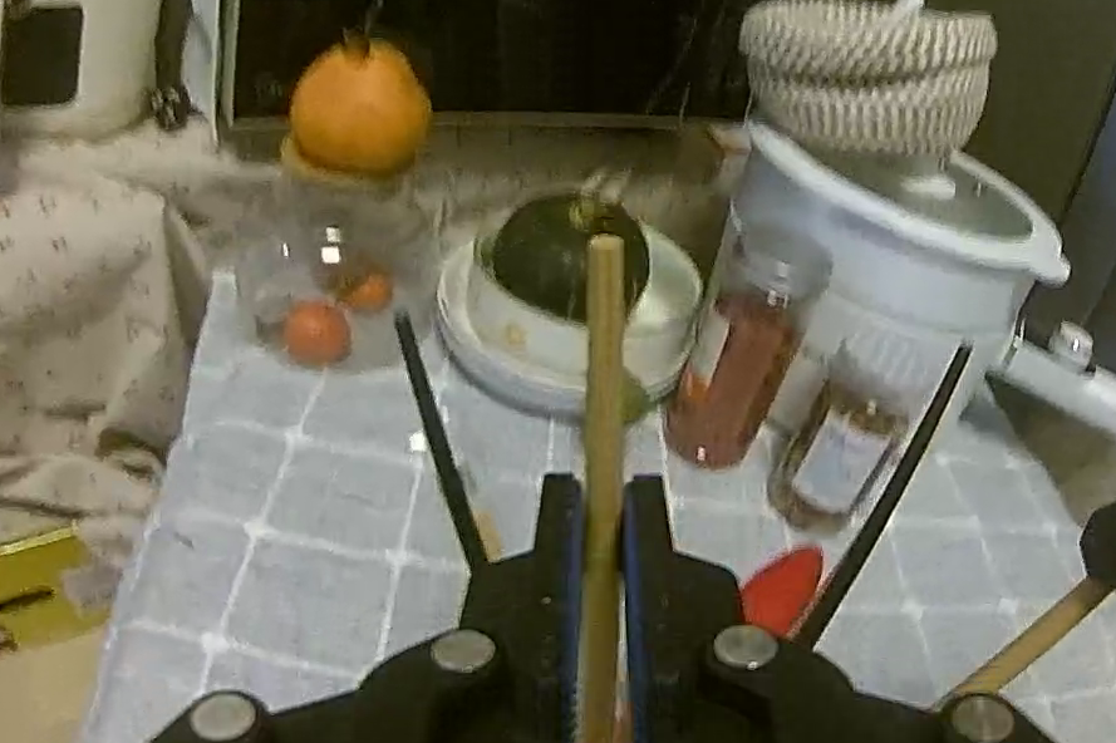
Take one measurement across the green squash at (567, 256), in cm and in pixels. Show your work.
True size ≈ 7.7 cm
Edges: (547, 313), (589, 196)
Size in the image = √((589 − 547)² + (313 − 196)²) = 124 px
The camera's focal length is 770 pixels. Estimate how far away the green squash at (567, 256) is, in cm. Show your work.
Depth = focal length × true size ÷ size in the image = 770 × 7.7 ÷ 124 = 47.8 cm
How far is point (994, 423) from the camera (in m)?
0.574
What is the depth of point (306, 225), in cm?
43.4
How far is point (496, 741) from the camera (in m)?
0.060
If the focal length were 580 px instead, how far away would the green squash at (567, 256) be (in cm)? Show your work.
Depth = focal length × true size ÷ size in the image = 580 × 7.7 ÷ 124 = 36.0 cm
